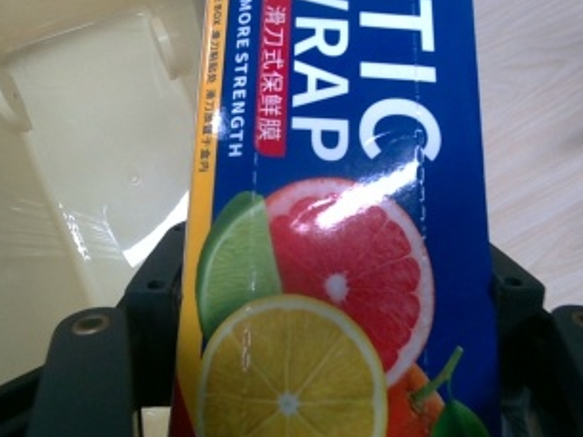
- the box at pixel (339,228) camera range: 7.6 cm
- farther from lens, point (140,247) or point (255,100): point (140,247)
- point (123,237) camera depth: 33.7 cm
- sensor-to-point (255,401) distance: 6.9 cm
- point (415,111) observed depth: 8.3 cm
- depth to point (494,130): 40.3 cm
- distance between the box at pixel (339,228) and point (442,119): 3.1 cm
- camera range to point (442,119): 8.3 cm
